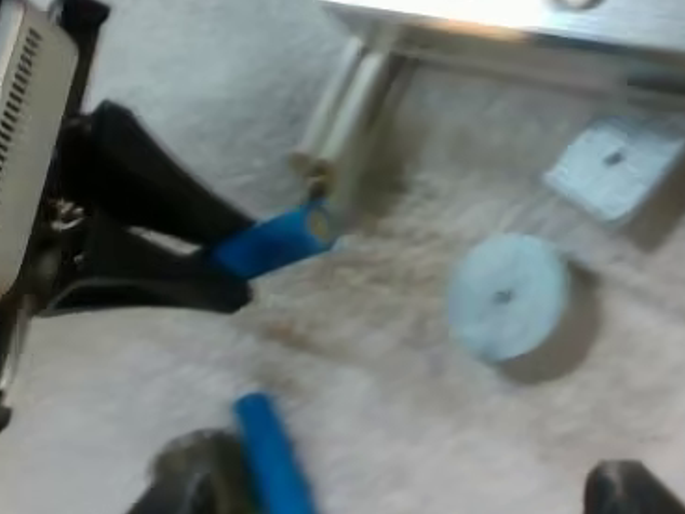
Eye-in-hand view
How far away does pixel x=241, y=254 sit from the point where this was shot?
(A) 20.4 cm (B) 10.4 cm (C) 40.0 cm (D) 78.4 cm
(C)
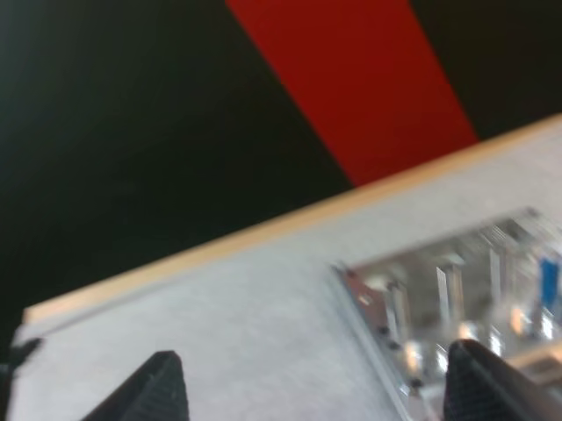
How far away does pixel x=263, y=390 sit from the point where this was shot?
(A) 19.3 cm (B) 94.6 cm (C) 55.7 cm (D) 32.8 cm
(C)
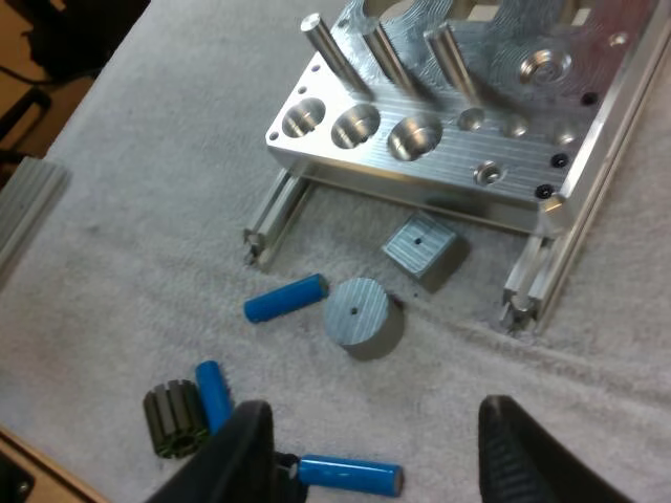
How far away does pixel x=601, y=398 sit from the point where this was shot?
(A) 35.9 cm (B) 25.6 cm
(A)
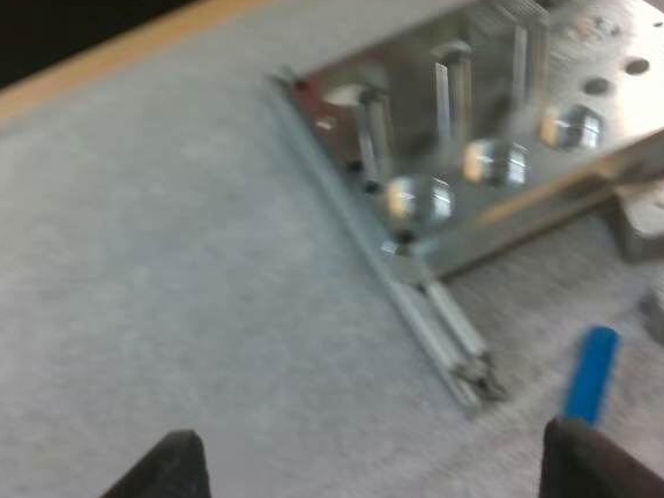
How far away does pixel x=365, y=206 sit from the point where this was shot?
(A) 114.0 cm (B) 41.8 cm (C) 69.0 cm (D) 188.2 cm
(B)
